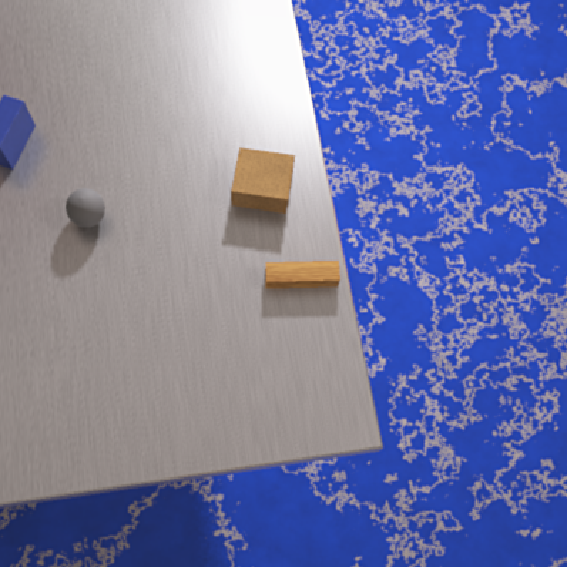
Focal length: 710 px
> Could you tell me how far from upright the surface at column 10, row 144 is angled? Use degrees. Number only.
1
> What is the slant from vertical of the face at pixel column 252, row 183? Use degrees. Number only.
90
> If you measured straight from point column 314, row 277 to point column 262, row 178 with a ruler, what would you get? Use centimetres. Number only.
13
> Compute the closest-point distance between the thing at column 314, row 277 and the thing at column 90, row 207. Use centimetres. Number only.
19
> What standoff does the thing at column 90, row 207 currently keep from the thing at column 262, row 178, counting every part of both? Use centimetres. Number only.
14
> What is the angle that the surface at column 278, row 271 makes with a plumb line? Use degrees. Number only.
90
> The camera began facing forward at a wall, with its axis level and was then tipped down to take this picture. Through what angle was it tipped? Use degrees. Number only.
68
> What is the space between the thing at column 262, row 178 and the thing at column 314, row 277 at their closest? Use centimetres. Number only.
7
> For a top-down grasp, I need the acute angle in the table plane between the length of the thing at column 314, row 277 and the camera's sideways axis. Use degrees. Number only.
3
